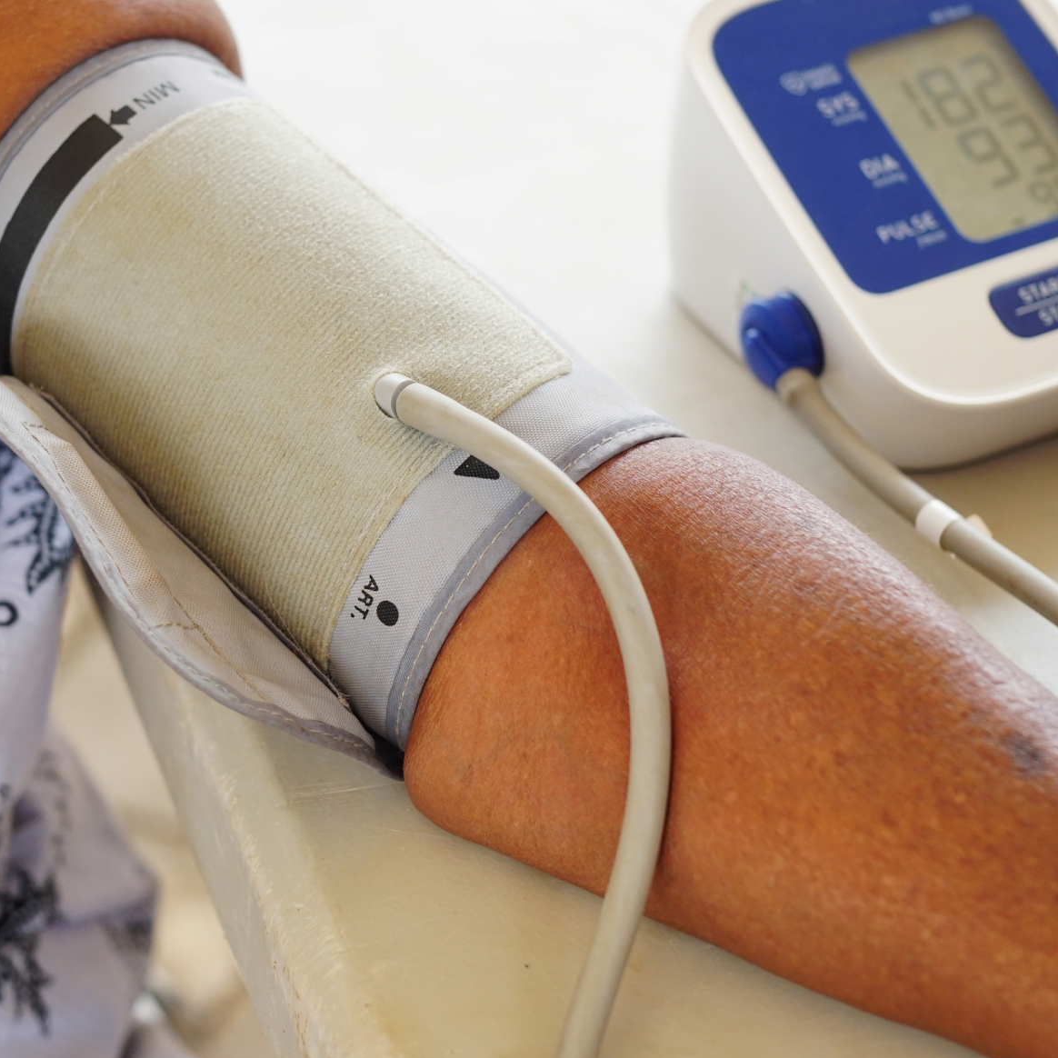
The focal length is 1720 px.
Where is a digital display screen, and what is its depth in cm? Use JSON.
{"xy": [977, 128], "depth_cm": 44.4}
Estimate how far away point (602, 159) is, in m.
0.541
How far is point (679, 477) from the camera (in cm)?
33.6
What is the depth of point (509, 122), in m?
0.555
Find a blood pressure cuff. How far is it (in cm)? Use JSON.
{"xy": [254, 390], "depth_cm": 35.4}
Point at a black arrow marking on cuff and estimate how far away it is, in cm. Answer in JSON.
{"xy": [34, 227], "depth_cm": 38.1}
